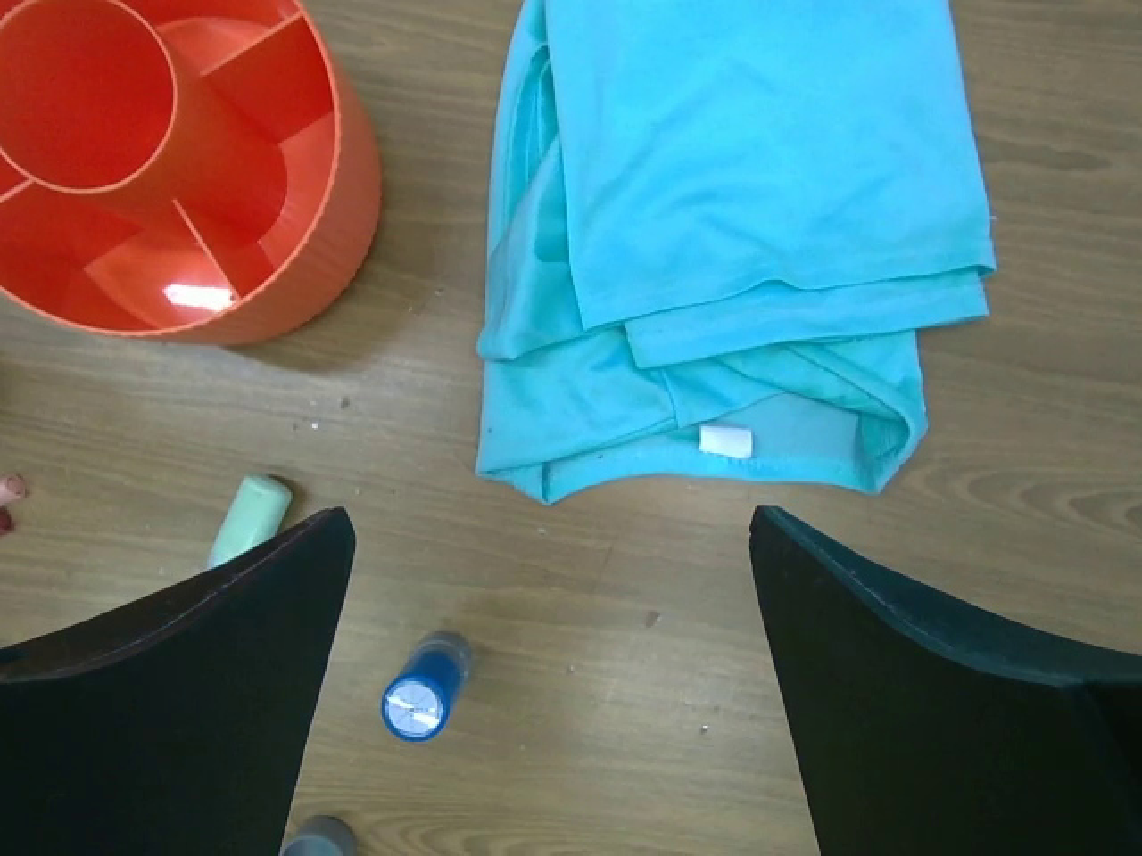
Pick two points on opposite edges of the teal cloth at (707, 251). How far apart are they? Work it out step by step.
Actual span ~ 22.8 cm
Edge pixels: (489, 251), (991, 251)
Apparent span = 991 - 489 = 502 px
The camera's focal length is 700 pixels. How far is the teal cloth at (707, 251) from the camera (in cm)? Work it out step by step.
Distance from the camera = focal length * actual span / apparent span = 700 * 22.8 / 502 = 31.8 cm
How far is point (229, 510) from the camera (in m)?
0.324
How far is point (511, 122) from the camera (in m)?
0.326
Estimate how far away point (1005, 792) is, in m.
0.062
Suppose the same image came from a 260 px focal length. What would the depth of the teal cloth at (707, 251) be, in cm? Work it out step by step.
Distance from the camera = focal length * actual span / apparent span = 260 * 22.8 / 502 = 11.8 cm
